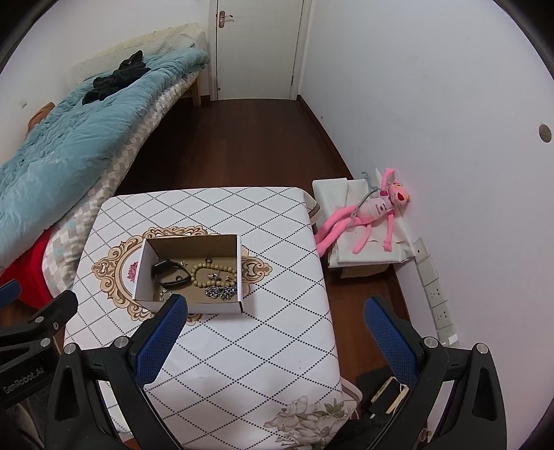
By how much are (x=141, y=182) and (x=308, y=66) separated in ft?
5.91

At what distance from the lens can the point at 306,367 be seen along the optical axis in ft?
1.01

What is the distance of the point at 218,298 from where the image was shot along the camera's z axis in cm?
36.6

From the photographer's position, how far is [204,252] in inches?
15.56

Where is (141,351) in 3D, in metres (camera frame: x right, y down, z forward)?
(-0.051, 0.044, 0.061)

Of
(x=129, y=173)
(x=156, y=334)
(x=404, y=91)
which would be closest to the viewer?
(x=156, y=334)

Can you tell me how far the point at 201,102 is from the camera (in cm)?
188.4

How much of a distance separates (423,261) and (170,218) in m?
0.84

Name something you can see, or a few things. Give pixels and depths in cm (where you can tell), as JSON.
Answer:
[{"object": "low white box", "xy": [332, 194], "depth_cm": 89.7}, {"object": "pink plush toy", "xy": [371, 215], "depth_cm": 79.4}, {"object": "dark wooden floor", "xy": [225, 145], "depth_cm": 139.4}, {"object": "white door", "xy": [256, 48]}]

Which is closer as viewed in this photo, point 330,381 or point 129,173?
point 330,381

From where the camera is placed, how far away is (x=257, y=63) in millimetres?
1623

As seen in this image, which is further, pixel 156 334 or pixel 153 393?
pixel 153 393

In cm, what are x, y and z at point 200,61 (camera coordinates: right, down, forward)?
(-60.7, -142.2, 123.8)

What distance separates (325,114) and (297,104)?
0.76 meters

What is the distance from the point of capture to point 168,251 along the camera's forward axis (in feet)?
1.24

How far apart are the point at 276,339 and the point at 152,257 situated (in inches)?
10.88

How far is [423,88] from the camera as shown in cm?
49.4

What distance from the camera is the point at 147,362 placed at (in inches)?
2.42
